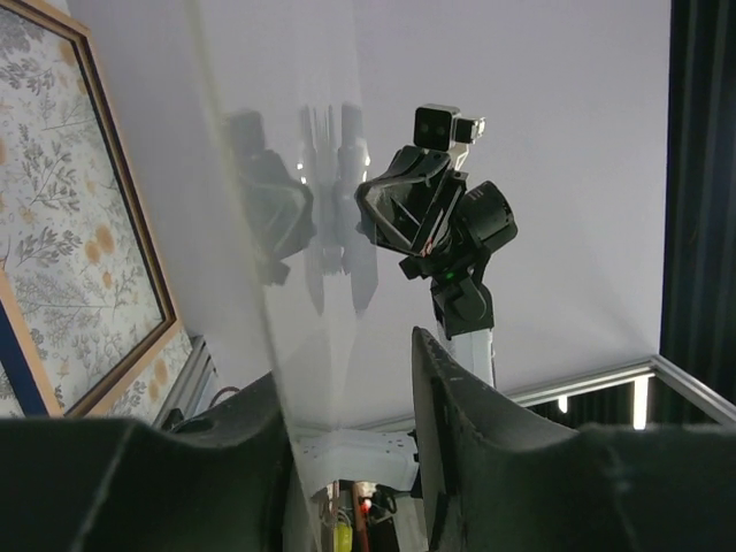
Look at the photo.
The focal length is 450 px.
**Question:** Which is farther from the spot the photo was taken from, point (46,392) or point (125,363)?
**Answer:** point (125,363)

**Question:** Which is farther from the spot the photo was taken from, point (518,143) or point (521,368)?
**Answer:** point (521,368)

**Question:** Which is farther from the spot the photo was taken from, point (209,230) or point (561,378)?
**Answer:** point (561,378)

